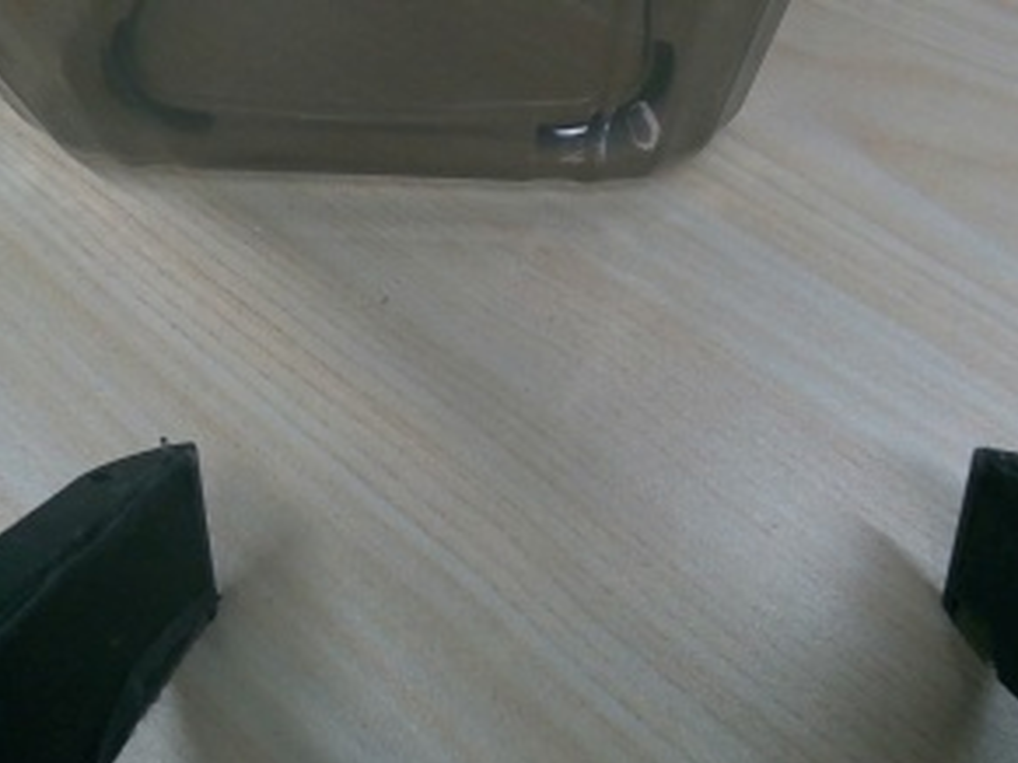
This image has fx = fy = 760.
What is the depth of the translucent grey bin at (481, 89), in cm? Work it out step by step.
True size ≈ 13.7 cm
Edges: (5, 89), (746, 89)
Size in pixels = 746 − 5 = 741 px
Distance = focal length × true size / size in pixels = 760 × 13.7 / 741 = 14.1 cm
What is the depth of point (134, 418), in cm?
11.1
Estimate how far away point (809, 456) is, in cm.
10.7
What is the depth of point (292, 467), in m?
0.107
